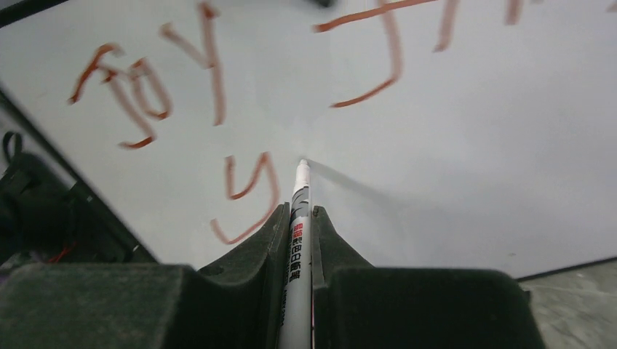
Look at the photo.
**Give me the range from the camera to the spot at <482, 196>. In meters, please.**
It's roughly 0.222 m from the lens.

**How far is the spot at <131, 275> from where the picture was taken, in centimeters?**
It's 3.3 cm away.

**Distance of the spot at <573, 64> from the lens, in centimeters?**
The spot at <573, 64> sits about 17.0 cm away.

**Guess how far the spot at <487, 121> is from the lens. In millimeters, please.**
It's roughly 190 mm from the lens.

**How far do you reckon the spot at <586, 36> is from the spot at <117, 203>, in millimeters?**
Roughly 287 mm in a straight line.

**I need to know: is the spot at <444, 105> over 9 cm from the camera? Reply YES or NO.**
YES.

